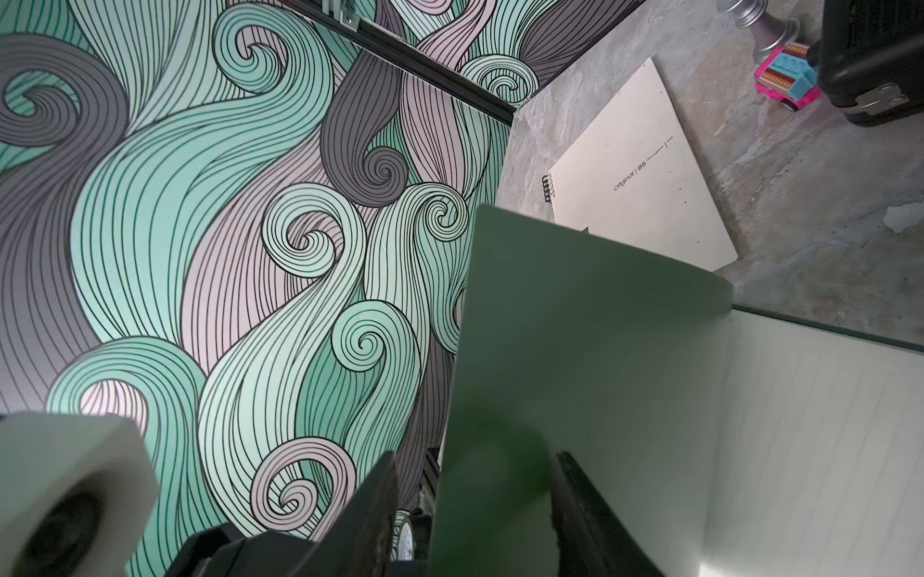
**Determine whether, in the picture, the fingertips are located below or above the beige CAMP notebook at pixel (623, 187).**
Below.

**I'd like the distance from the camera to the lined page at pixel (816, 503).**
18.6 cm.

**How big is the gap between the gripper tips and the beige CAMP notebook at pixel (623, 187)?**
36.2 cm.

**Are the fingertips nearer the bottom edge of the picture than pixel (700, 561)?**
No.

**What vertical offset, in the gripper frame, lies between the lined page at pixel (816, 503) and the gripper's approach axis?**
10.0 cm down.

